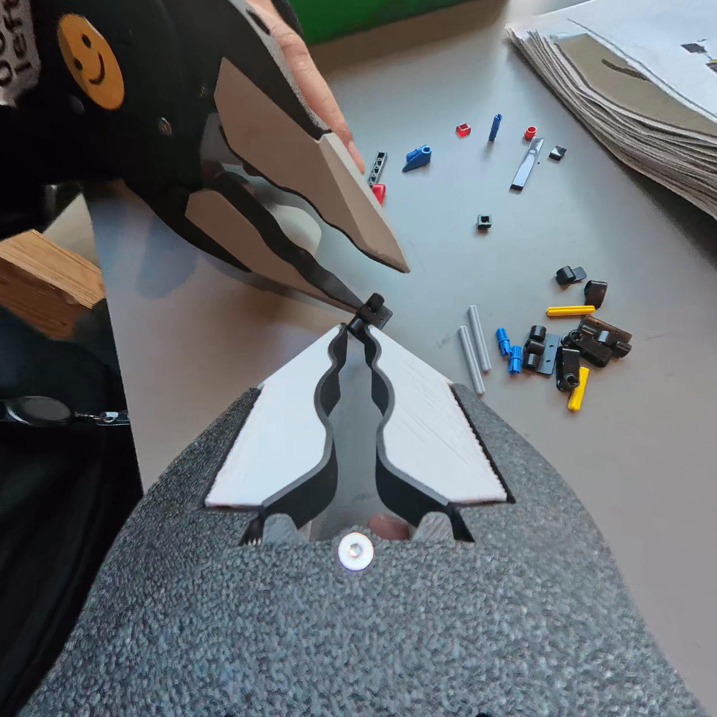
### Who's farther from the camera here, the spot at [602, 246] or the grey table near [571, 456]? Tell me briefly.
the spot at [602, 246]

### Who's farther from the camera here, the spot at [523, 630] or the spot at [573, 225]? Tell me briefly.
the spot at [573, 225]

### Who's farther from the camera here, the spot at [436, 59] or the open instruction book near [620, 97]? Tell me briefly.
the spot at [436, 59]

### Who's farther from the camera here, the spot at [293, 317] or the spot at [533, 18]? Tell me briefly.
the spot at [533, 18]

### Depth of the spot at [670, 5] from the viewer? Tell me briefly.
9.5in from the camera.

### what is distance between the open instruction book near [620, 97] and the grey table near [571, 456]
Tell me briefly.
Roughly 9.1in in a straight line.

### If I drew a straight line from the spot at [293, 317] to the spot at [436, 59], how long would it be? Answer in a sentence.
It's about 10.4in.

